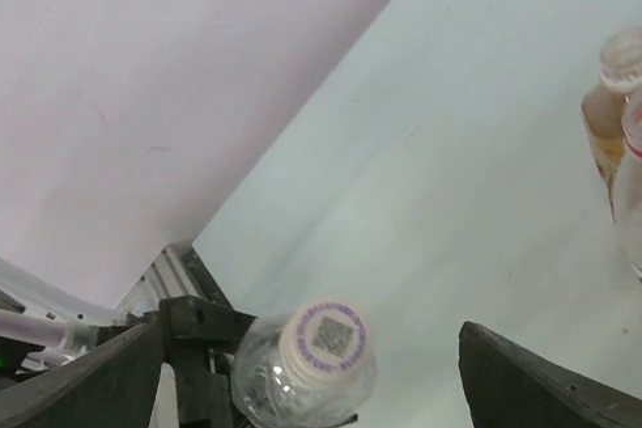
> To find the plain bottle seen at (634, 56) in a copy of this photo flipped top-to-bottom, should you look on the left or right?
right
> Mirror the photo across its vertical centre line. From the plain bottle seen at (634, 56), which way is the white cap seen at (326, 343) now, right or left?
right
